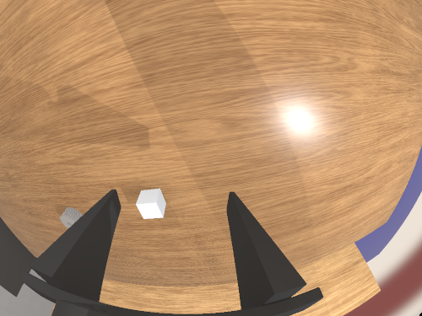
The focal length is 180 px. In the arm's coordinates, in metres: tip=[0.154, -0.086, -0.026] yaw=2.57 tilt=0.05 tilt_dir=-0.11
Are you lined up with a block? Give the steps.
Block: pixel (151, 204)
Going straight down, the gripper lands at: (180, 152)
Offset right in the picture ≈ -0.028 m
Offset up in the picture ≈ -0.049 m
Picture right, in the arm's axes = (cos(yaw), sin(yaw)) = (cos(2.57), sin(2.57)) = (-0.841, 0.541)
Picture up, in the arm's axes = (-sin(yaw), cos(yaw)) = (-0.541, -0.841)
Move = offset right * picture right + offset up * picture up = -0.028 * (-0.841, 0.541) + (-0.049) * (-0.541, -0.841) = (0.050, 0.026) m
Goal = tip + move = (0.154, -0.086) + (0.050, 0.026) = (0.204, -0.060) m
Length of the move = sqrt(0.050^2 + 0.026^2) = 0.056 m
Lined up (within 0.02 m)? 0.056 >= 0.02, so no
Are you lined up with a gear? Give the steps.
Gear: pixel (70, 216)
Going straight down, the gripper lands at: (180, 152)
Offset right in the picture ≈ -0.163 m
Offset up in the picture ≈ -0.106 m
Picture right, in the arm's axes = (cos(yaw), sin(yaw)) = (cos(2.57), sin(2.57)) = (-0.841, 0.541)
Picture up, in the arm's axes = (-sin(yaw), cos(yaw)) = (-0.541, -0.841)
Move = offset right * picture right + offset up * picture up = -0.163 * (-0.841, 0.541) + (-0.106) * (-0.541, -0.841) = (0.194, 0.001) m
Goal = tip + move = (0.154, -0.086) + (0.194, 0.001) = (0.348, -0.085) m
Length of the move = sqrt(0.194^2 + 0.001^2) = 0.194 m
Lined up (within 0.02 m)? 0.194 >= 0.02, so no
